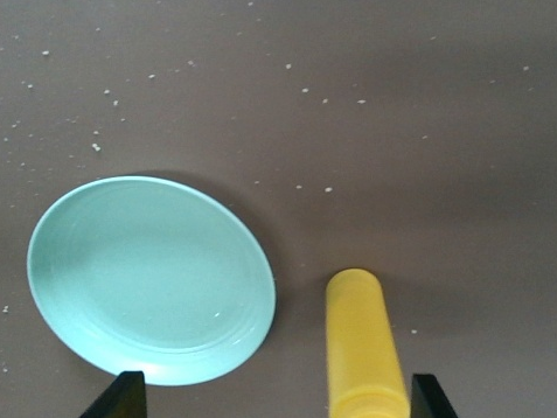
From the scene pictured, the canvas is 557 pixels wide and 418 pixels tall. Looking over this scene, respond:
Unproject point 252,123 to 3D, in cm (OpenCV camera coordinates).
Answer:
(-1.8, -6.3, 33.6)

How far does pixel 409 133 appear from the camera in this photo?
1.076 ft

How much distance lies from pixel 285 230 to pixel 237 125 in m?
0.092

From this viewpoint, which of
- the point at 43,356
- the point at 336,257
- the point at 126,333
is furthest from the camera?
the point at 43,356

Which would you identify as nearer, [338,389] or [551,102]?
[338,389]

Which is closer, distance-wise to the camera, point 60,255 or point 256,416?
point 60,255

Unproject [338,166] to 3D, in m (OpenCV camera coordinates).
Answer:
(0.046, -0.032, 0.343)

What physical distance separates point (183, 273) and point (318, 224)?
0.399ft

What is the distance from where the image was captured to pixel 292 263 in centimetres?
38.0

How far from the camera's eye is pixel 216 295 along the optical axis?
39.3cm

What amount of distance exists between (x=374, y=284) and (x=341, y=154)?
0.109 metres

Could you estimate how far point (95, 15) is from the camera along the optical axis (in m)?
0.316

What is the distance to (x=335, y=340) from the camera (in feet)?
0.973

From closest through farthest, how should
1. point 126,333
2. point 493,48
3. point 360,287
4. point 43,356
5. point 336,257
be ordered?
point 493,48
point 360,287
point 336,257
point 126,333
point 43,356

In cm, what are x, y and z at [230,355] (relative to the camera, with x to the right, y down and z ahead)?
(-4.2, 12.9, 39.8)

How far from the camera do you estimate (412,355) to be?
408 millimetres

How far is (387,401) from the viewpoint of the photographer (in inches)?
9.10

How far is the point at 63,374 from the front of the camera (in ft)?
1.478

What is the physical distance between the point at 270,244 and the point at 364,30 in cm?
17.8

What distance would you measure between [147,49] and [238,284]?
7.61 inches

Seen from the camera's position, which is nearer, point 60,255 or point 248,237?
point 248,237

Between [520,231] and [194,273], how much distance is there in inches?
10.66

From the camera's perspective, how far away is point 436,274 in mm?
373
